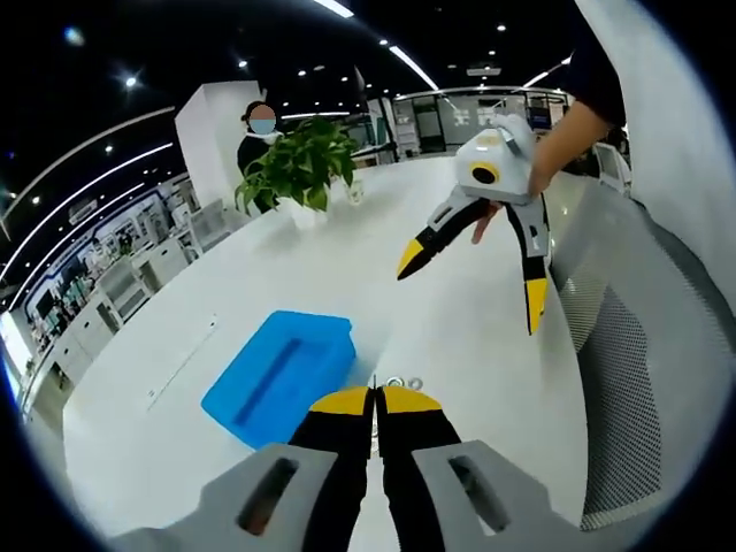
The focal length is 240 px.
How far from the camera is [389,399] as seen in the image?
0.298ft

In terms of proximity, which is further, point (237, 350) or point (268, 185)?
point (268, 185)

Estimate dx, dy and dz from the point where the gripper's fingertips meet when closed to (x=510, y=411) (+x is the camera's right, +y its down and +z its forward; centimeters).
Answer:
(12.4, 6.6, 5.8)

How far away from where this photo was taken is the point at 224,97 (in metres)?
2.105

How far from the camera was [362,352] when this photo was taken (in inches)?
11.16

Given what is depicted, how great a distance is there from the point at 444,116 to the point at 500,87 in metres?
1.623

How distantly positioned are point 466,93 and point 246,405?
6.150 meters

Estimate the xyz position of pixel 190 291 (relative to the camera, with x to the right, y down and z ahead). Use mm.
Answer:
(-547, 45, 578)

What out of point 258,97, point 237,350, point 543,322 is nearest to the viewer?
point 543,322

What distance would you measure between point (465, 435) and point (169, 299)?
843 millimetres

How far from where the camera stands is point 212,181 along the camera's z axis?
8.397 feet

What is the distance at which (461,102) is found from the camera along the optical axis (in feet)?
13.764

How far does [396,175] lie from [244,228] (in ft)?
2.707

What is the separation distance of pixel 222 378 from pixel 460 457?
264 millimetres

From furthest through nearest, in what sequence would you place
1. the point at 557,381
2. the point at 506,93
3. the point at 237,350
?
the point at 506,93 > the point at 237,350 > the point at 557,381

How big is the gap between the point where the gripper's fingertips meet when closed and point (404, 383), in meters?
0.134

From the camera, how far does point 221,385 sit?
21.4 centimetres

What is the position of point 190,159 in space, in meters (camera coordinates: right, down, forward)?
(-2.651, -1.705, 2.473)

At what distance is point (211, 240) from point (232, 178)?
962mm

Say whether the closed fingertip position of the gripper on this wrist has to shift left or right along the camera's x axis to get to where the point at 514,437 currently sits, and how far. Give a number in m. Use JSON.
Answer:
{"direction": "right", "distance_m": 0.120}

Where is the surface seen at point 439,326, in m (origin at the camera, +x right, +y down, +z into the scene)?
(0.084, 0.062, 0.292)

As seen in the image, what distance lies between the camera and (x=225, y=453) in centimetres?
17.9

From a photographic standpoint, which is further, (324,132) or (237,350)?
(324,132)

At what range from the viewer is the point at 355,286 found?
1.334ft

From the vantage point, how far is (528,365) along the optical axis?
207mm

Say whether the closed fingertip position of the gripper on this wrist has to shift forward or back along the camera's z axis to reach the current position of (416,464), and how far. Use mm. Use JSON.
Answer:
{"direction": "back", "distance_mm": 67}

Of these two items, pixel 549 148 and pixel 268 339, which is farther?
pixel 268 339
